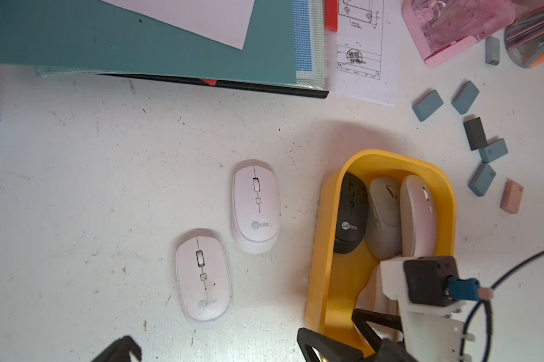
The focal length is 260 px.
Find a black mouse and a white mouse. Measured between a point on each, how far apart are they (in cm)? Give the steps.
Black mouse: at (353, 192), depth ≈ 33.0 cm
White mouse: at (255, 202), depth ≈ 30.2 cm
Gap in the image plane ≈ 12.5 cm
Depth gap = 33.0 - 30.2 = 2.8 cm
Distance = √(gap in the image plane² + depth gap²) = √(12.5² + 2.8²) = 12.8 cm
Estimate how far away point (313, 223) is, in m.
0.347
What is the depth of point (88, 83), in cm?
29.5
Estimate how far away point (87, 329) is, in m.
0.284
